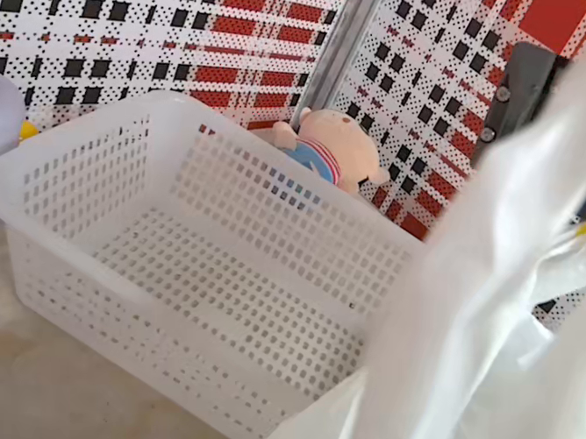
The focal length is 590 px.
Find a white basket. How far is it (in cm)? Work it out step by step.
Location: (196, 252)
Edges: (110, 359), (256, 136)
Size in the image = sqrt((256 - 110)^2 + (359 - 136)^2) = 267 px
True size: about 24.8 cm
Distance from the camera = focal length * true size / size in the image = 590 * 24.8 / 267 = 54.8 cm
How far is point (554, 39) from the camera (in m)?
0.77
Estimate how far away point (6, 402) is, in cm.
39.5
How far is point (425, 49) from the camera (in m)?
0.87
